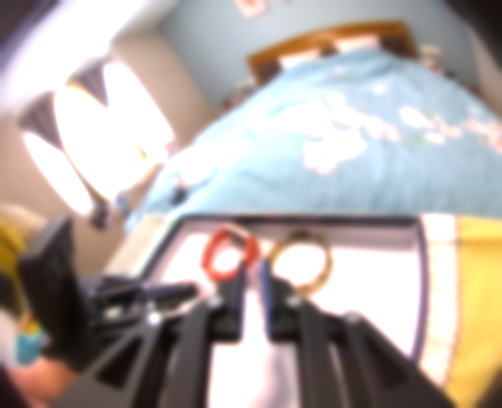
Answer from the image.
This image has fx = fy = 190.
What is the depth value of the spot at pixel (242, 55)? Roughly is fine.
~1.7 meters

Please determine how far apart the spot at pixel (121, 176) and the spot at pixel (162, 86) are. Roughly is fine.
~1.3 meters

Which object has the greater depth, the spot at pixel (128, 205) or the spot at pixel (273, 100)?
the spot at pixel (128, 205)

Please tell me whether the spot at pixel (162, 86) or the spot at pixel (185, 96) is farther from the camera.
the spot at pixel (185, 96)

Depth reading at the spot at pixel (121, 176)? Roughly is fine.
~2.0 meters

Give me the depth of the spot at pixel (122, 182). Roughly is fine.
~1.9 meters

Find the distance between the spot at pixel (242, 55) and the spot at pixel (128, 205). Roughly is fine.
~2.2 meters

